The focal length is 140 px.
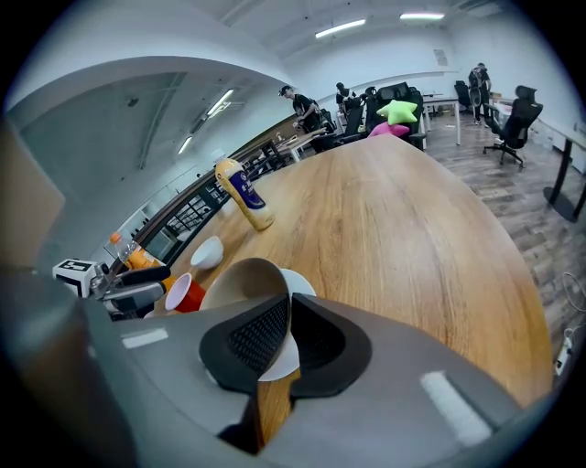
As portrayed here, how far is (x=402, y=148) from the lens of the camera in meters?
0.36

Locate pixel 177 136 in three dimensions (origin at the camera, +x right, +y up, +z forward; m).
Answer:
(-4.285, 3.412, 3.636)

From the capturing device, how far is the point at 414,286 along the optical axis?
0.389 ft

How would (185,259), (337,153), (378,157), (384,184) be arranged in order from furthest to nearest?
(337,153) > (185,259) > (378,157) > (384,184)

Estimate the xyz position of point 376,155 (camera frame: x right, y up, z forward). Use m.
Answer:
(0.280, 0.245, 0.391)

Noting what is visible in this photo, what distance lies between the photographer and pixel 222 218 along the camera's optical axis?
2.098 ft

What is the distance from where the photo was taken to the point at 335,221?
0.852 feet

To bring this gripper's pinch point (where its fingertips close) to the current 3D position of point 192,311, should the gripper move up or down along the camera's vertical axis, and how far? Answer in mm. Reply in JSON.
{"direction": "down", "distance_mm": 86}

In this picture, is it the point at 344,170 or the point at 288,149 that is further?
the point at 288,149

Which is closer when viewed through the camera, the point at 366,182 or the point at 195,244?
the point at 366,182

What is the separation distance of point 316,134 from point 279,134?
12.457 feet

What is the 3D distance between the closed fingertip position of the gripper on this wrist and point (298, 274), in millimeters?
90

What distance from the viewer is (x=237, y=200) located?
312 millimetres

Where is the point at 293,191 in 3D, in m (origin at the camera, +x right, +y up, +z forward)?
(0.001, 0.128, 0.467)

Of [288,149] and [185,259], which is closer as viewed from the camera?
[185,259]

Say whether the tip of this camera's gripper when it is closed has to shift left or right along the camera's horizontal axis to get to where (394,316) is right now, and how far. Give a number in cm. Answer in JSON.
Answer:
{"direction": "right", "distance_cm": 11.2}

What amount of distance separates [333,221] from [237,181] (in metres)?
0.22

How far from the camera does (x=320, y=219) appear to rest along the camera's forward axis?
11.27 inches

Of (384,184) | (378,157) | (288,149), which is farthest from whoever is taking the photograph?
(288,149)

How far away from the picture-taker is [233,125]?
4.48m

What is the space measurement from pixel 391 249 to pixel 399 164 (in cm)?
28.6

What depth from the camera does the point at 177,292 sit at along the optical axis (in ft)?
0.68

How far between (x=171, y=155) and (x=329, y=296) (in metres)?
7.06

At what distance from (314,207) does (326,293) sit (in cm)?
21.6

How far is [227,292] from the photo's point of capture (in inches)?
5.51

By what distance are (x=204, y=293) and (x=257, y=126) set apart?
6.11 metres

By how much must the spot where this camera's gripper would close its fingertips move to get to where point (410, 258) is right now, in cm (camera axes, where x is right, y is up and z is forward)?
(15.6, 1.5, 3.6)
